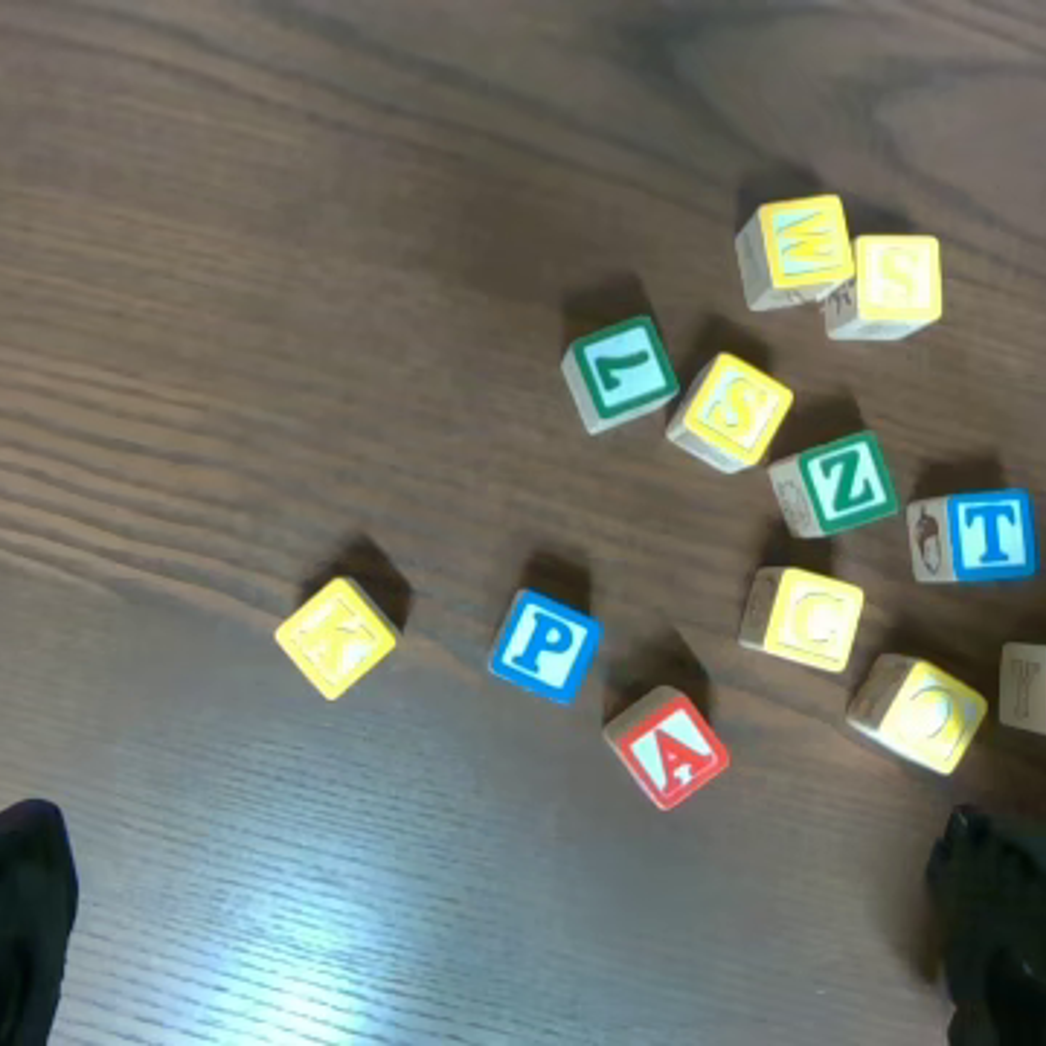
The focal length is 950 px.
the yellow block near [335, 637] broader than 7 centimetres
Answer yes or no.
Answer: No
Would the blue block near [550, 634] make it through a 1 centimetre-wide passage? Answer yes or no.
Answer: No
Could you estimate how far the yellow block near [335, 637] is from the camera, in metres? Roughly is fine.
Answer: 0.32 metres, roughly.
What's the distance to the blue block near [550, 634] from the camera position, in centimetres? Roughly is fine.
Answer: Somewhere near 32 centimetres.
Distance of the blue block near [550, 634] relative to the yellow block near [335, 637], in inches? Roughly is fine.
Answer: That's roughly 3 inches.
